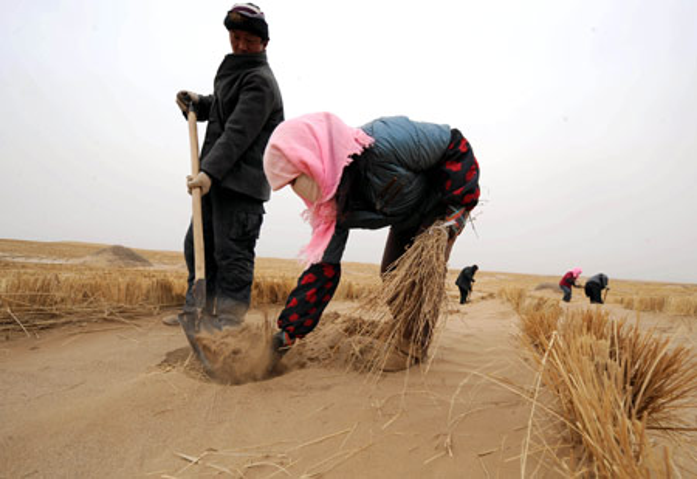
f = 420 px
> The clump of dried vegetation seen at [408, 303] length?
0.68 m.
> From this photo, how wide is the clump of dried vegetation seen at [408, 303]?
0.32 m.
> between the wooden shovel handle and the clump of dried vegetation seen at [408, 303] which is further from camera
The wooden shovel handle.
